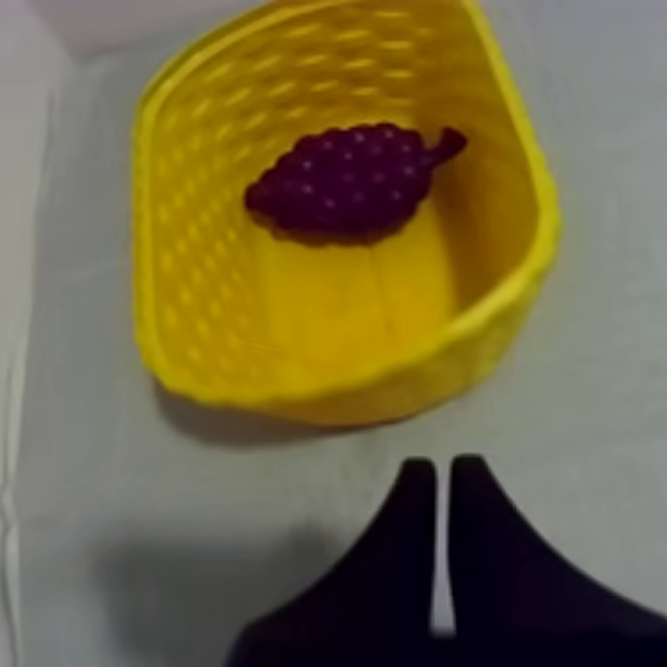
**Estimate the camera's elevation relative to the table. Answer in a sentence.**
The lens's height over the table is 0.36 m.

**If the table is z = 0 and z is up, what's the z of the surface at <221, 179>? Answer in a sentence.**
Relative to the table, the height of the surface at <221, 179> is 0.04 m.

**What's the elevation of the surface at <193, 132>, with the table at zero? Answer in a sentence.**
The surface at <193, 132> is 0.08 m above the table.

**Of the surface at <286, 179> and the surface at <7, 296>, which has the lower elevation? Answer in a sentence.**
The one that's lower is the surface at <7, 296>.

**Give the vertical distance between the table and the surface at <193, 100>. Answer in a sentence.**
The surface at <193, 100> is 0.09 m above the table.

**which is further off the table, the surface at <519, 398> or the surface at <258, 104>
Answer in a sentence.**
Of the surface at <519, 398> and the surface at <258, 104>, the surface at <258, 104> is higher.

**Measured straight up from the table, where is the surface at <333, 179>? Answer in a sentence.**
Measured up from the table, the surface at <333, 179> is at 0.05 m.

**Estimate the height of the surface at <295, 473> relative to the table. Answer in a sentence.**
Measured up from the table, the surface at <295, 473> is at 0.00 m.

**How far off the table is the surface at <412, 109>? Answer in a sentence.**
Measured up from the table, the surface at <412, 109> is at 0.02 m.

